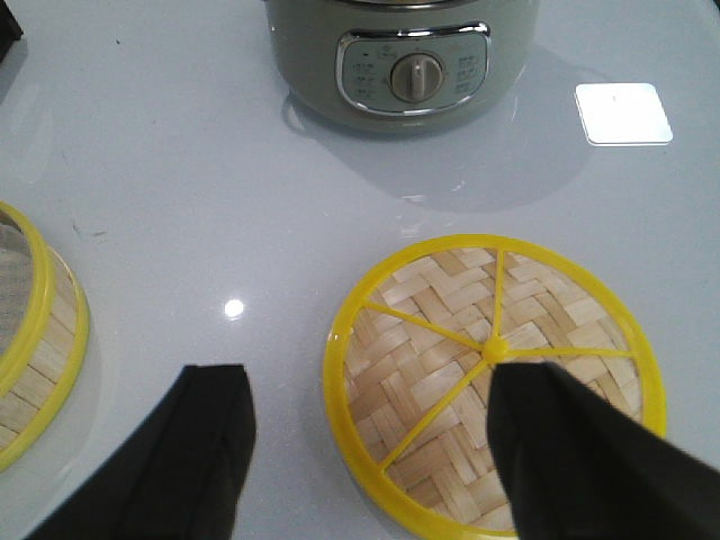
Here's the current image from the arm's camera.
Comparing the spot at pixel 582,242 and the spot at pixel 263,501, the smaller distance from the camera belongs to the spot at pixel 263,501.
Relative to the camera, the spot at pixel 485,524 sits at a depth of 0.314 m.
Measured from the camera, the farther of the spot at pixel 33,111 and the spot at pixel 446,489 is the spot at pixel 33,111.
